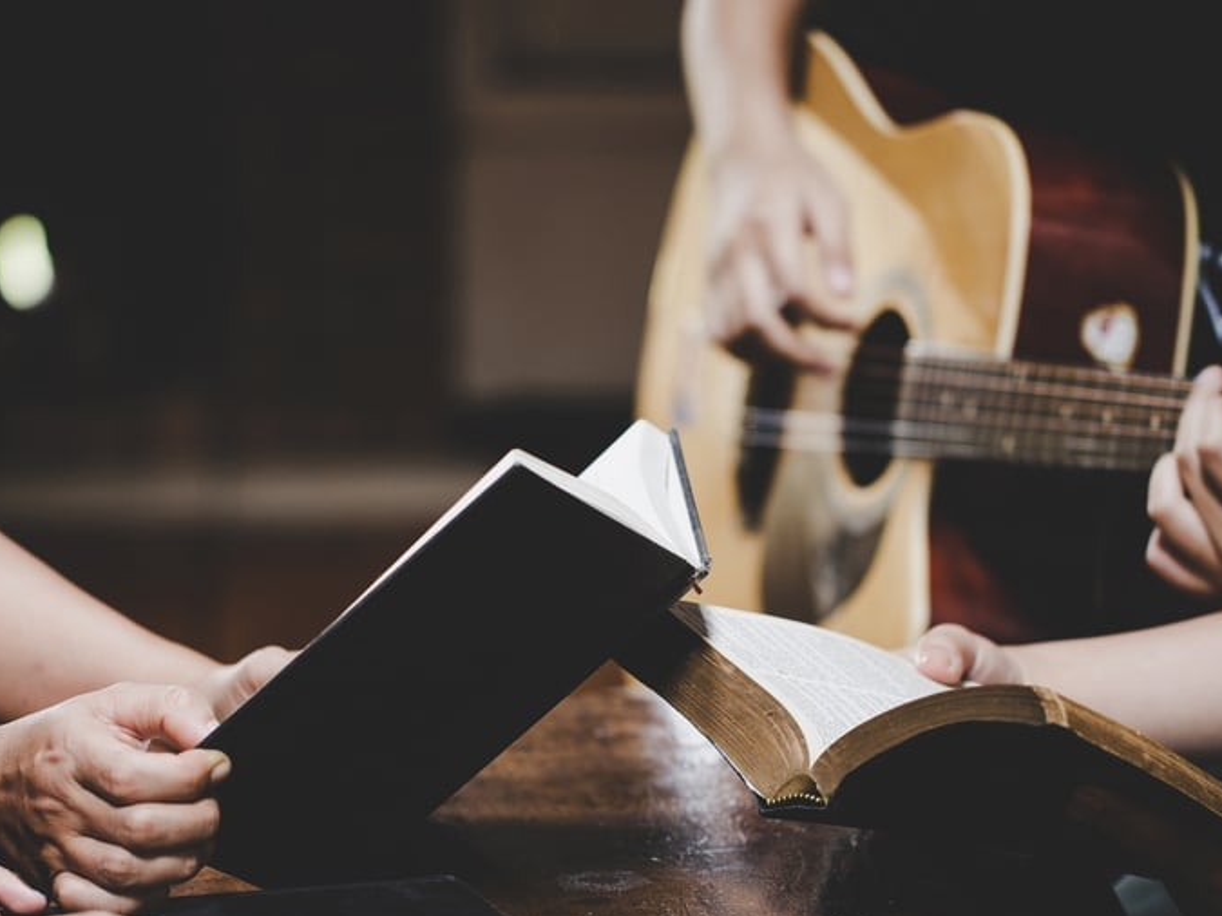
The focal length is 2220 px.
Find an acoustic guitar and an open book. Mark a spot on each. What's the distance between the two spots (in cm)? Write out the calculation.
Acoustic guitar: pixel (926, 359), depth ≈ 172.1 cm
Open book: pixel (938, 746), depth ≈ 89.9 cm
Gap across the image ≈ 30.1 cm
Depth gap = 172.1 − 89.9 = 82.2 cm
Distance = √(gap across the image² + depth gap²) = √(30.1² + 82.2²) = 87.5 cm
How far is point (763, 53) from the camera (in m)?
1.995
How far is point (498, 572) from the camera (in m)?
0.888
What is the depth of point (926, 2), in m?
1.993
